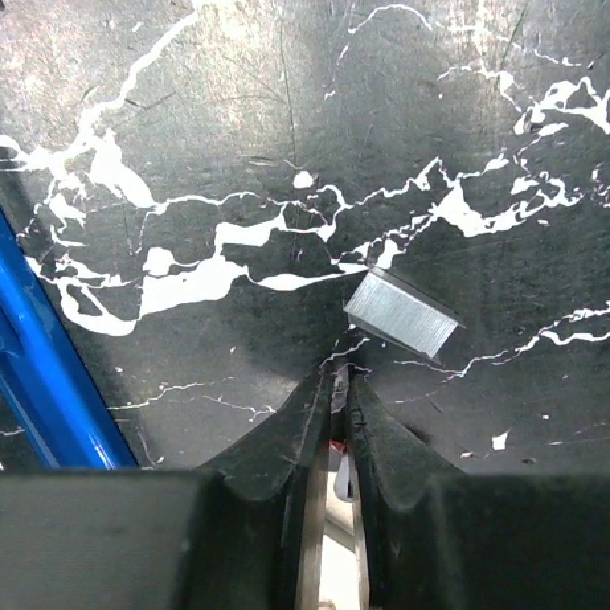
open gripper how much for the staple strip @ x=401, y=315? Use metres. 0.016 metres
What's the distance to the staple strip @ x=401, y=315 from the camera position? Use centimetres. 13.9 centimetres
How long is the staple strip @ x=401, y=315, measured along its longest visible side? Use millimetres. 29 millimetres
